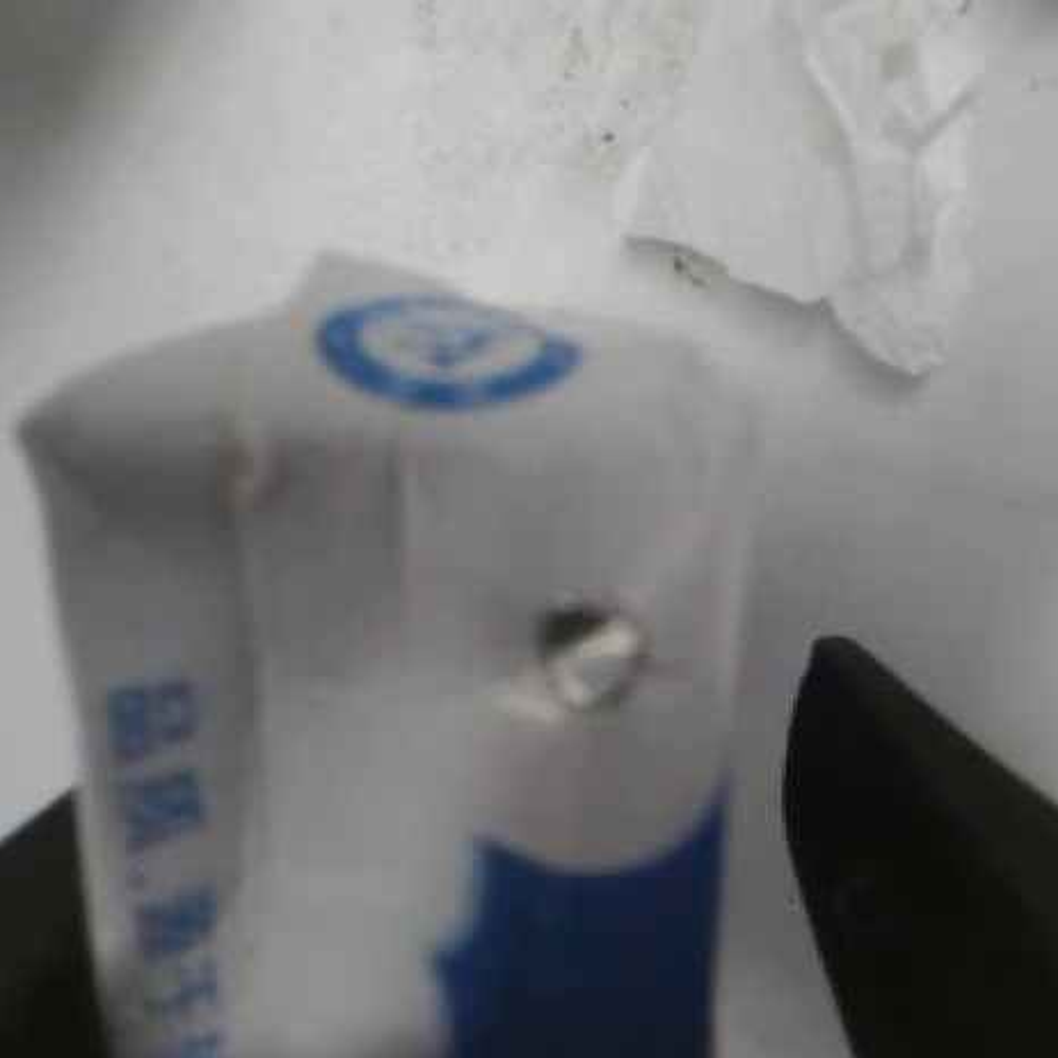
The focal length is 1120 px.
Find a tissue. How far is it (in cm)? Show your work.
Position in the image: (807, 165)
Endpoints: (696, 68), (970, 205)
Span in pixels = √((970 − 696)² + (205 − 68)²) = 306 px
Actual span ≈ 3.5 cm
Distance = focal length × actual span / span in pixels = 1120 × 3.5 / 306 = 12.8 cm
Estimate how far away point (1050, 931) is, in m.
0.070
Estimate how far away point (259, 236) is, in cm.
14.7
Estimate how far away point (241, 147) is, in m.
0.146
